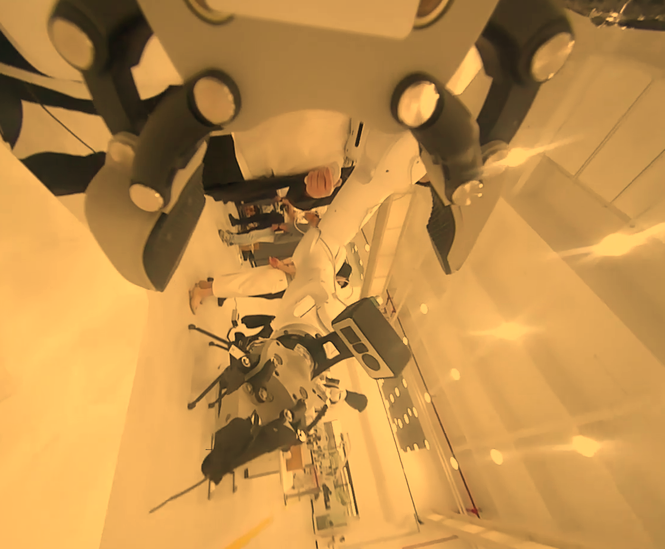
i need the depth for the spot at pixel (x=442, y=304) Approximately 19.0 feet
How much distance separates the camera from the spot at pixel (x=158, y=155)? Approximately 0.2 feet
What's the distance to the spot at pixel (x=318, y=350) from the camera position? Approximately 0.9 feet
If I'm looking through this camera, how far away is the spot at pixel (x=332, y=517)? Approximately 17.8 feet
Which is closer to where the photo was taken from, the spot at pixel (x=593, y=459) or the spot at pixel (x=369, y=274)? The spot at pixel (x=593, y=459)
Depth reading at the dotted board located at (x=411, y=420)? Approximately 21.7 feet
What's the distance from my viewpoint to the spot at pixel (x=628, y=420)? Approximately 11.2 feet
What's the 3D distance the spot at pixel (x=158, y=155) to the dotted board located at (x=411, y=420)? Approximately 25.6 feet
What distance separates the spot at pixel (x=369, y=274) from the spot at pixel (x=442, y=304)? Approximately 6.0 feet
